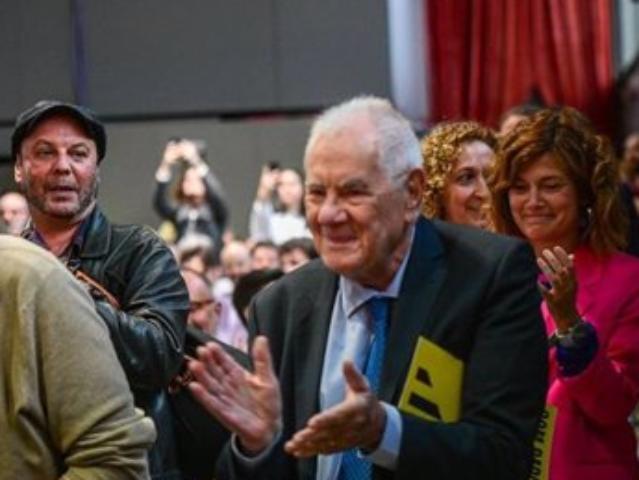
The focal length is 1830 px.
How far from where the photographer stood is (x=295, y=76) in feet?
49.8

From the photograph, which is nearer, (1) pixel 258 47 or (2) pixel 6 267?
(2) pixel 6 267

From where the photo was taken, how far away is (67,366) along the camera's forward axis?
10.3 ft

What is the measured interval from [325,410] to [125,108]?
12621 millimetres

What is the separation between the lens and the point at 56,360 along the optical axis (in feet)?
10.3

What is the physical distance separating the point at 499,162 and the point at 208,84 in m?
11.2

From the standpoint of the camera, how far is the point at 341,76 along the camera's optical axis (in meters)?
15.2

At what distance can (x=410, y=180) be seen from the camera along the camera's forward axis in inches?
118

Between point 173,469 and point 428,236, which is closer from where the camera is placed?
point 428,236

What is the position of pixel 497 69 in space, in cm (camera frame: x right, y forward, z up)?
(200, 2061, 192)

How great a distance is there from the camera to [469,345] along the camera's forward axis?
2980 mm

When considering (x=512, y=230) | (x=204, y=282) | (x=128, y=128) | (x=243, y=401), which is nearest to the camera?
(x=243, y=401)

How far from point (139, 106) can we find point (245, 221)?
1393 millimetres

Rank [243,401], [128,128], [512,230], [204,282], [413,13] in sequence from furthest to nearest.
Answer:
1. [413,13]
2. [128,128]
3. [204,282]
4. [512,230]
5. [243,401]

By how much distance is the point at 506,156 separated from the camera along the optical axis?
164 inches

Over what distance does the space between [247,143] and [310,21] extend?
1.25m

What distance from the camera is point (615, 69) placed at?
21.5m

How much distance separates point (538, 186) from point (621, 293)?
305 millimetres

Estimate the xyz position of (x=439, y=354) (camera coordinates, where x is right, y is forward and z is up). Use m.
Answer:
(0.19, 2.94, -0.18)

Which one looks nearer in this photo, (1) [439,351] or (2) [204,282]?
(1) [439,351]

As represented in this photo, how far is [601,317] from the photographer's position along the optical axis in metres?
4.06

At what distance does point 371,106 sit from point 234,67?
1227 cm

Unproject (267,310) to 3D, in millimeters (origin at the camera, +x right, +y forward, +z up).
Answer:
(-88, 3118, -120)
